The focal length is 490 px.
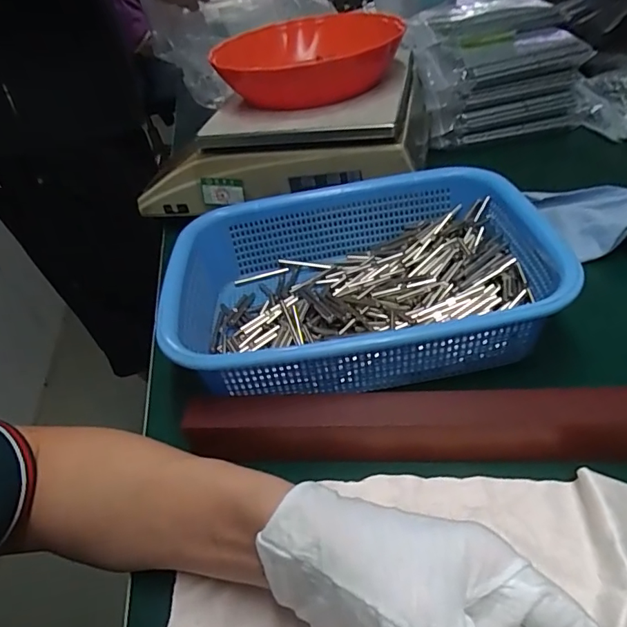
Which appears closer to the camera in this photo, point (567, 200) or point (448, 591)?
point (448, 591)

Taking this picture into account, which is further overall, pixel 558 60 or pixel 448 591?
pixel 558 60

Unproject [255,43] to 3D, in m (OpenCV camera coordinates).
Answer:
(-0.070, -0.328, 0.598)

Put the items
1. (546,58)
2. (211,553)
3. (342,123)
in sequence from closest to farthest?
(211,553) < (342,123) < (546,58)

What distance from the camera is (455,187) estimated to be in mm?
447

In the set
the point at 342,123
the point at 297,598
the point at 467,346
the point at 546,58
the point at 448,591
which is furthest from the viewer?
the point at 546,58

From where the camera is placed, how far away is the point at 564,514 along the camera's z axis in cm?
27.4

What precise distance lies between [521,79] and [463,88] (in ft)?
0.231

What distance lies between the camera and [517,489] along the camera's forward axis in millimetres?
290

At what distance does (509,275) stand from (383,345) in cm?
14.6

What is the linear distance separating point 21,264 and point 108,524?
146.4 centimetres

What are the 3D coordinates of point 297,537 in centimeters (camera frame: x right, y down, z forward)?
(-0.6, 9.1, 19.9)

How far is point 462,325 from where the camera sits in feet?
0.965

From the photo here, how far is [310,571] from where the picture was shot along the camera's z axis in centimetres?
19.4

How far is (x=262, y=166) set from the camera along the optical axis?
1.647 feet

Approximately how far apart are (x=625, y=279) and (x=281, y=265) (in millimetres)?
307

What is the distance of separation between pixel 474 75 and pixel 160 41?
497 millimetres

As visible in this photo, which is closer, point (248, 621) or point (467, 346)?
point (248, 621)

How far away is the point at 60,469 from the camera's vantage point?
0.284 m

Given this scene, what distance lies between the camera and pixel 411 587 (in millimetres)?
176

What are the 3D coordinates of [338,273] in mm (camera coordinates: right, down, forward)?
(23, -38, 459)

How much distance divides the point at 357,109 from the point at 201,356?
0.311 metres

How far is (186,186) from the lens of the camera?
533mm
